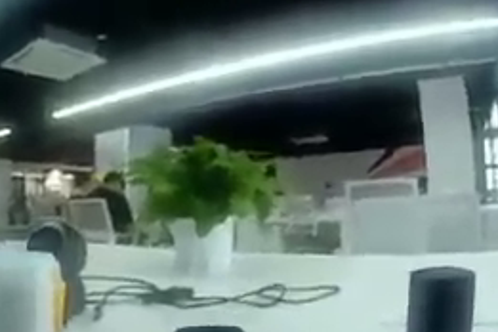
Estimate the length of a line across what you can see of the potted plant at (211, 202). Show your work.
Actual size ~ 28.1 cm
Opposite edges: (156, 221), (276, 182)
Apparent size = sqrt((276 - 156)**2 + (221 - 182)**2) = 126 px
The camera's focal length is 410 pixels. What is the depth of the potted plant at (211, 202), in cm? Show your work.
Depth = focal length * actual size / apparent size = 410 * 28.1 / 126 = 91.4 cm
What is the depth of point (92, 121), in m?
4.90
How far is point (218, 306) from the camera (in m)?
0.63
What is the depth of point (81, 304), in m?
0.56
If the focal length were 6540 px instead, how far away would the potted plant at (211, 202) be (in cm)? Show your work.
Depth = focal length * actual size / apparent size = 6540 * 28.1 / 126 = 1458.5 cm
